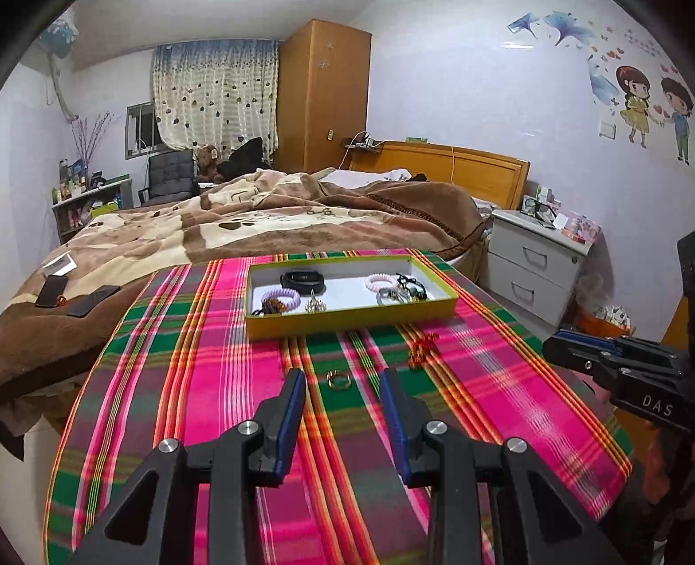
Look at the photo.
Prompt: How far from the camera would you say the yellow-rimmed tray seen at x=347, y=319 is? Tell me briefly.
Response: I'd estimate 0.320 m.

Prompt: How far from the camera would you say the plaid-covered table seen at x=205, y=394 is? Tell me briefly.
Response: I'd estimate 0.219 m.

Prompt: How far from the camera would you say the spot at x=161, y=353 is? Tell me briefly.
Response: I'd estimate 0.257 m.

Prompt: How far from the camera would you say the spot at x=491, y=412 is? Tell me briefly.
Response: I'd estimate 0.219 m.

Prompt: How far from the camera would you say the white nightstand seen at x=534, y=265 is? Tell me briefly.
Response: I'd estimate 0.822 m.

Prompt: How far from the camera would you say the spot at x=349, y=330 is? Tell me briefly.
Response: I'd estimate 0.329 m.

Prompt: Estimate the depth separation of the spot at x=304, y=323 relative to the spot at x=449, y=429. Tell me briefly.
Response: Looks like 0.232 m.

